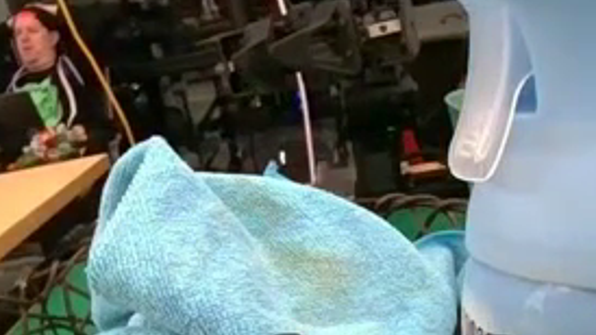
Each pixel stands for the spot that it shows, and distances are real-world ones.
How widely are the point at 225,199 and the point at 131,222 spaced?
5.6cm

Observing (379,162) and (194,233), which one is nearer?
(194,233)

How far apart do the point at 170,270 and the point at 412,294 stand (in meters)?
0.11

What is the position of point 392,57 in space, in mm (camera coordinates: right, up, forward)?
(75, 86, 572)

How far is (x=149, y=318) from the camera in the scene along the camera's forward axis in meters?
0.24

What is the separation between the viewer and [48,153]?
2092 mm

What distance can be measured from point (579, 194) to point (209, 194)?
18.5 cm

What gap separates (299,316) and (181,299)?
47 mm

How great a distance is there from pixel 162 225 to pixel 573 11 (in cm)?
17.5

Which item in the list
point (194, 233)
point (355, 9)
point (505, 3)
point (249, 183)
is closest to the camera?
point (505, 3)

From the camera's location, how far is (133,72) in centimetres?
339.0

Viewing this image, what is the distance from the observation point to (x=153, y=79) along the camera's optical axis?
11.156 feet

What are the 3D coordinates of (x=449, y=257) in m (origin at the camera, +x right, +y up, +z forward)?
(0.078, -0.047, 0.362)

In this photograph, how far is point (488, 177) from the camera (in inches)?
5.54

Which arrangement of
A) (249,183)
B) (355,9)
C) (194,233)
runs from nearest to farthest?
(194,233)
(249,183)
(355,9)

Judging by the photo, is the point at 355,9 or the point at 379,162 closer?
the point at 355,9

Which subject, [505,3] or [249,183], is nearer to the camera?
[505,3]

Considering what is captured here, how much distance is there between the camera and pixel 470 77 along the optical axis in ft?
0.48

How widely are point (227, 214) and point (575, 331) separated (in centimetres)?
17.8

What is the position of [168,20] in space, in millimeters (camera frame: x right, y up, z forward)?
(-602, 674, 3382)

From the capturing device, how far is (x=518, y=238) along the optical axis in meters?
0.14

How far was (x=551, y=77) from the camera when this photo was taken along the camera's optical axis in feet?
0.44

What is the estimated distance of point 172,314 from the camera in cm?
23.7
